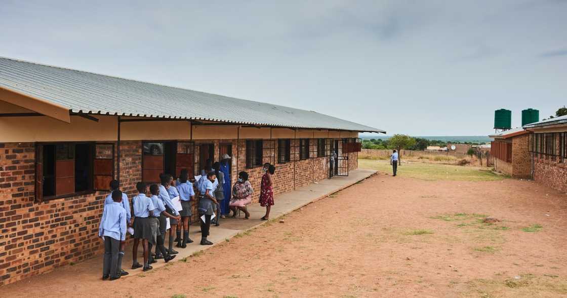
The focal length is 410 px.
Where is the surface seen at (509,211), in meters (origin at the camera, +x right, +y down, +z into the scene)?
(7.21, 1.98, 13.10)

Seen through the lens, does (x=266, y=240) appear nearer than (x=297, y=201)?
Yes

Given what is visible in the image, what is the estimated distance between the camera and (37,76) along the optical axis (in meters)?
7.70

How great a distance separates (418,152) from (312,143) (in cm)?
3554

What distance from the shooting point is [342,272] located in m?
6.94

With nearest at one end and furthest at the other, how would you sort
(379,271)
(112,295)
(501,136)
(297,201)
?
(112,295) < (379,271) < (297,201) < (501,136)

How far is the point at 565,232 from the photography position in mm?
9891

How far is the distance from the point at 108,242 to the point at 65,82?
3.53m

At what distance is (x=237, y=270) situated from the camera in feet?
23.2

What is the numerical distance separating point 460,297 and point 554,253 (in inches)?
147

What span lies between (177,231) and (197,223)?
2.46 m

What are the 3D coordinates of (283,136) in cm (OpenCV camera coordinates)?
(1, -51, 1633)

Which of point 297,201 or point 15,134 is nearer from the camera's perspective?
point 15,134

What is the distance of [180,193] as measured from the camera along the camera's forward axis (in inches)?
320

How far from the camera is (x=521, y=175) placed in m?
24.6

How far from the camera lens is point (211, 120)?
891 centimetres

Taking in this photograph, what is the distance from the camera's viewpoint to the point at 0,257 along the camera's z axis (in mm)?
5906

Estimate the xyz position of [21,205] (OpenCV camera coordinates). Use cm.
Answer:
(-398, 85, 623)

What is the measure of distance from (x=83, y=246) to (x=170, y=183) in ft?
6.21

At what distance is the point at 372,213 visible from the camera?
12820mm

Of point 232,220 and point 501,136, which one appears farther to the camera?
point 501,136

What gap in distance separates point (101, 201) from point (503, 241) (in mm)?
8418

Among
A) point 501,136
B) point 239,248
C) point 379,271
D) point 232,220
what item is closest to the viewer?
point 379,271
